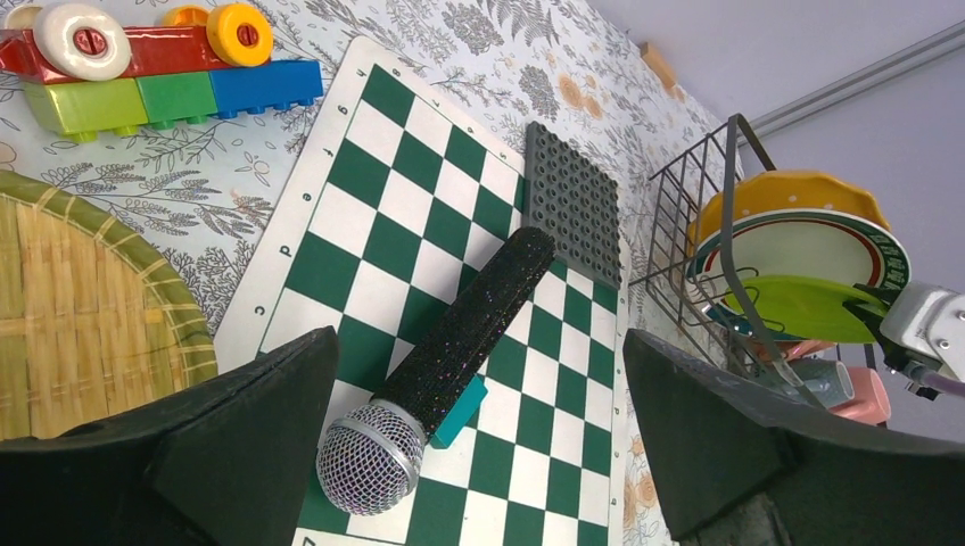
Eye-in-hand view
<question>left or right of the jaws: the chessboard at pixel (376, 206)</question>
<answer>Left.</answer>
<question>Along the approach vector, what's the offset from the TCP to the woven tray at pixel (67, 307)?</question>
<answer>3.2 cm.</answer>
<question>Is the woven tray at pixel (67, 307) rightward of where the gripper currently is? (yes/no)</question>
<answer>No.</answer>
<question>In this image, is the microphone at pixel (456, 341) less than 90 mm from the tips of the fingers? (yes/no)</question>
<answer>No.</answer>
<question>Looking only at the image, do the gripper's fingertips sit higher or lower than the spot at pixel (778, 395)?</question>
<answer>Higher.</answer>
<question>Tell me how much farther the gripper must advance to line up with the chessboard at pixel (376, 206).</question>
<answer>15.9 cm.</answer>
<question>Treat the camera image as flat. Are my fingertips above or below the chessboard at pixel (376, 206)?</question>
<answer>Below.</answer>
